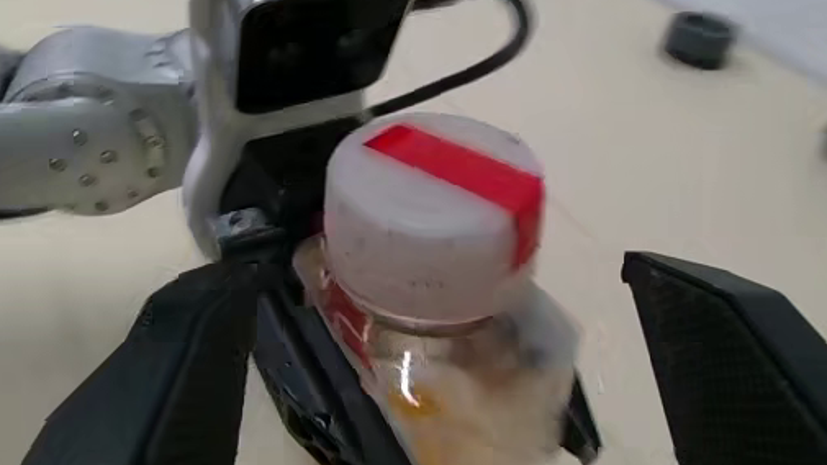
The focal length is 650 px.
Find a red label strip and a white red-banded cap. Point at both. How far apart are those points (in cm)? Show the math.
Red label strip: at (492, 179), depth ≈ 11.6 cm
White red-banded cap: at (433, 194), depth ≈ 11.3 cm
Difference in the image plane ≈ 1.1 cm
Depth difference = 11.6 - 11.3 = 0.3 cm
Total distance = √(difference in the image plane² + depth difference²) = √(1.1² + 0.3²) = 1.1 cm
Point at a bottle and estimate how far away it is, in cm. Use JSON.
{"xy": [415, 272], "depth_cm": 10.9}
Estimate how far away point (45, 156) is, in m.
0.217
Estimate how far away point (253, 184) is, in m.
0.178
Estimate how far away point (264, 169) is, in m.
0.175
